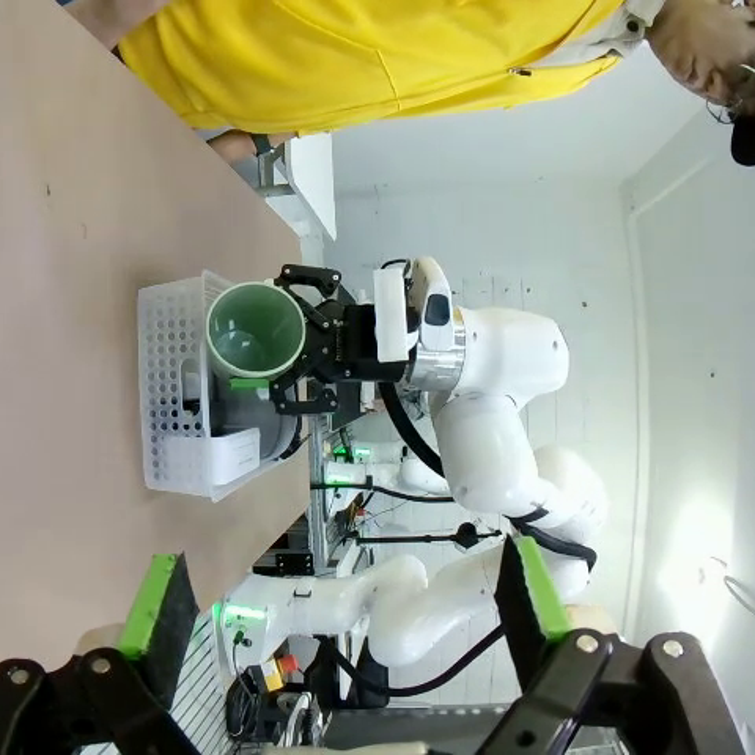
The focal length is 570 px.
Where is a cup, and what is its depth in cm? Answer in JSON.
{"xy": [255, 321], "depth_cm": 52.1}
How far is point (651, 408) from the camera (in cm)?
339.3
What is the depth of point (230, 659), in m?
1.050
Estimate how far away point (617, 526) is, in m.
3.546
